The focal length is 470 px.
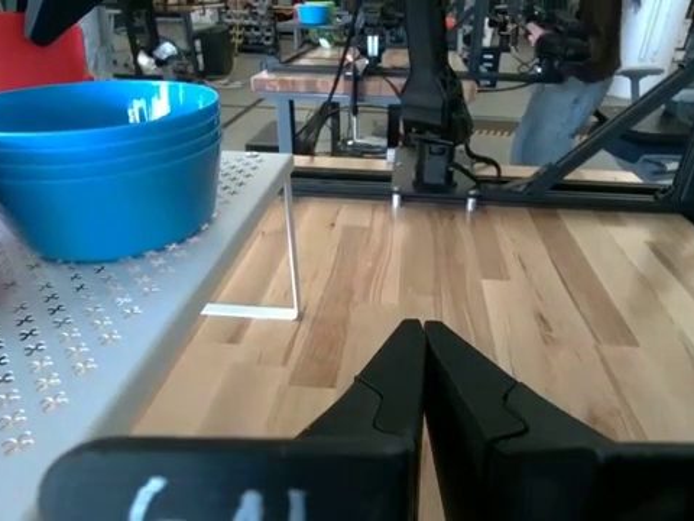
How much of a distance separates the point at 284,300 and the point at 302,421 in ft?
0.51

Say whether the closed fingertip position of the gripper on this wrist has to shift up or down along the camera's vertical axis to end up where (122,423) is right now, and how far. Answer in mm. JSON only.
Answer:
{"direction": "down", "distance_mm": 36}

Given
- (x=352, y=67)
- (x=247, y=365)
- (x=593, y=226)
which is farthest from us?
(x=352, y=67)

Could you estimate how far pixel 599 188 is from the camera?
680mm

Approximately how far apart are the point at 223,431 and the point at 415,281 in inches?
9.88

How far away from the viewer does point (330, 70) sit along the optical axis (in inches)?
63.78

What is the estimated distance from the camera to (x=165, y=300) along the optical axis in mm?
213

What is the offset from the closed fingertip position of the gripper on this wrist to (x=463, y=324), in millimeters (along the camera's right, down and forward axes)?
(92, 41, 329)

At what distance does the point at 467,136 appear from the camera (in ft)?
2.12

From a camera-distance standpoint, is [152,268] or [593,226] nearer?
[152,268]

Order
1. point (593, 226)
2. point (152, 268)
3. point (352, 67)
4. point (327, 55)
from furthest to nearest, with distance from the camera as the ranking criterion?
1. point (327, 55)
2. point (352, 67)
3. point (593, 226)
4. point (152, 268)

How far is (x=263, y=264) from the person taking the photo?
53.6cm

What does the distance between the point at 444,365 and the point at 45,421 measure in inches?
5.53

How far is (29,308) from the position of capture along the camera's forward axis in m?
0.21

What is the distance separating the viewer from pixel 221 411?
355mm

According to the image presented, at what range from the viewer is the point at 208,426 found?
34.4 centimetres

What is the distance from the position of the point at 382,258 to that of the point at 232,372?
0.23 meters

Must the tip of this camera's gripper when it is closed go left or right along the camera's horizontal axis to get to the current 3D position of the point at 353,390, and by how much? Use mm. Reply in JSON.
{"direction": "left", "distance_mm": 18}

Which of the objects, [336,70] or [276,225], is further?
[336,70]

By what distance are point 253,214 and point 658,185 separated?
67.0 centimetres

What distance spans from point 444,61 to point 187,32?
143.20 inches

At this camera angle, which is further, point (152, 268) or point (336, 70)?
point (336, 70)

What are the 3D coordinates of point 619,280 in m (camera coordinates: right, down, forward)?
(0.305, 0.022, 0.497)

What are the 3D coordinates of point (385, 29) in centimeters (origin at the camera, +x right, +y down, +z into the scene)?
(13.4, -79.0, 159.8)

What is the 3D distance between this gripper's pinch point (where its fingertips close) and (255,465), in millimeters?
78

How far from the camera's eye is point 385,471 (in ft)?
0.11

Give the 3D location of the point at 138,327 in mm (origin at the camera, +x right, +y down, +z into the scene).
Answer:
(-85, 27, 198)
